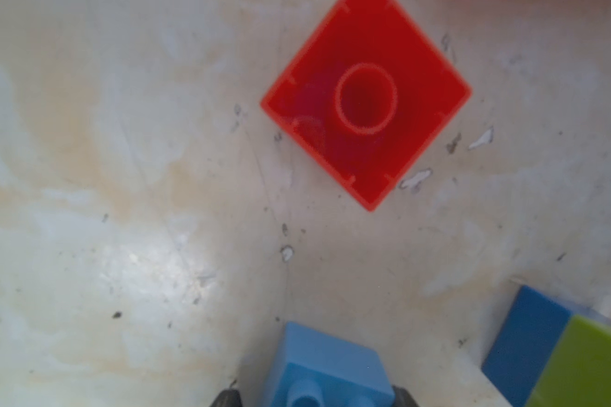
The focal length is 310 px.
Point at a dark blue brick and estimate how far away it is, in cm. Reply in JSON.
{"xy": [522, 343], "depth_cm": 9.5}
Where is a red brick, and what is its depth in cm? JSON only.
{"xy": [366, 94], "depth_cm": 7.4}
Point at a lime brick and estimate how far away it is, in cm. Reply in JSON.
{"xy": [589, 382], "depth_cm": 7.8}
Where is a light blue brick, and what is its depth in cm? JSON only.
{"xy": [325, 406], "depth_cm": 8.1}
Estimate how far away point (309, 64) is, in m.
0.070
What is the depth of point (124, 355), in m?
0.097
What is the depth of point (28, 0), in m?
0.077
